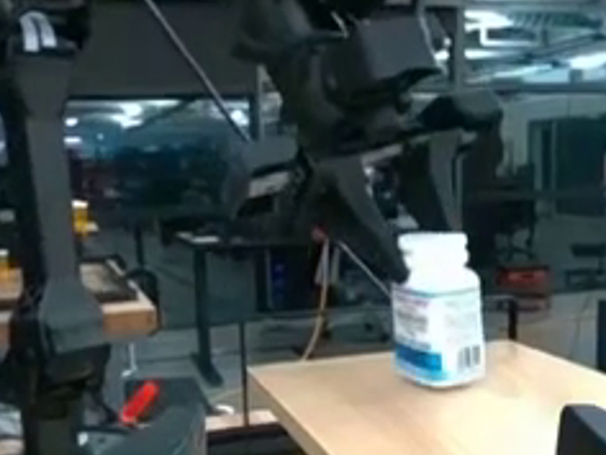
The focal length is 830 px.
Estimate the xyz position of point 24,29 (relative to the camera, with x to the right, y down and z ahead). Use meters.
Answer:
(-0.225, -0.158, 0.704)

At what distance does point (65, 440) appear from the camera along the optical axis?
73.7 centimetres

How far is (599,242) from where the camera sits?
4558 millimetres

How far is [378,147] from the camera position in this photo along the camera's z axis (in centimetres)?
50.2

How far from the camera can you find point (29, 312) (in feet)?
2.329

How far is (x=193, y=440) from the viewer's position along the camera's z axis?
93 mm

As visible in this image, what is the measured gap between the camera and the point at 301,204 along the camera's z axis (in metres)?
0.494

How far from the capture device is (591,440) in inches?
3.82

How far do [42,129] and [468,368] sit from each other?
16.96 inches

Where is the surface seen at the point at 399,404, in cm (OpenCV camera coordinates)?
(5.2, 9.5, 44.5)

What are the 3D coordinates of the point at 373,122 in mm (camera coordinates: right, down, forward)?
(41, -60, 495)

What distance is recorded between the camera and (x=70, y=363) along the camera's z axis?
71.3cm

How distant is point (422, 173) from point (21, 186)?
37.0 centimetres

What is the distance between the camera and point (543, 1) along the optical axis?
4731mm
